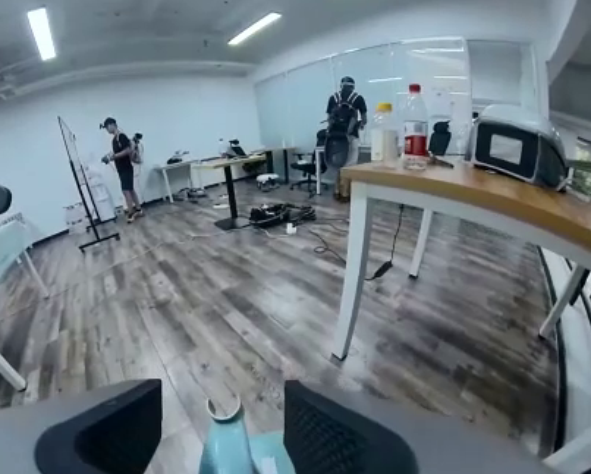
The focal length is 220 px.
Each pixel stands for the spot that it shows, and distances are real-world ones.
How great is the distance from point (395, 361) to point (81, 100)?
220.34 inches

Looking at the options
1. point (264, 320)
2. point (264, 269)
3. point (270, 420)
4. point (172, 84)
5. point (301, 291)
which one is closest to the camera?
point (270, 420)

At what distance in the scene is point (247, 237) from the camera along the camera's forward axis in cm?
218.0

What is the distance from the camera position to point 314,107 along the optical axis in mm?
4308

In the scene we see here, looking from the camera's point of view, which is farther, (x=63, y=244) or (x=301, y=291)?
(x=63, y=244)

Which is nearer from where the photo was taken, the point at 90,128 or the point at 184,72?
the point at 90,128

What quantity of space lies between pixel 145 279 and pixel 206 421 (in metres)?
1.282

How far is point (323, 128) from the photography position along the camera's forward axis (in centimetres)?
433.1

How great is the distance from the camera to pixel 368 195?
629mm

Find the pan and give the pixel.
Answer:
[274, 465]

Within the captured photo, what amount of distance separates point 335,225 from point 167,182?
3.371m

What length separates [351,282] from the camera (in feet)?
2.508

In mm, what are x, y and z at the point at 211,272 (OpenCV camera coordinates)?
(-618, 258, 1566)

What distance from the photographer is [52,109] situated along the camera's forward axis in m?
2.271

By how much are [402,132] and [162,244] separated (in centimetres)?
230.0

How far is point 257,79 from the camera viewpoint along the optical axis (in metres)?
4.989

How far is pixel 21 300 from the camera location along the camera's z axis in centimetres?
102.4

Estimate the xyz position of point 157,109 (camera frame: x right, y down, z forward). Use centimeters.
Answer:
(-259.6, -277.3, 375.4)
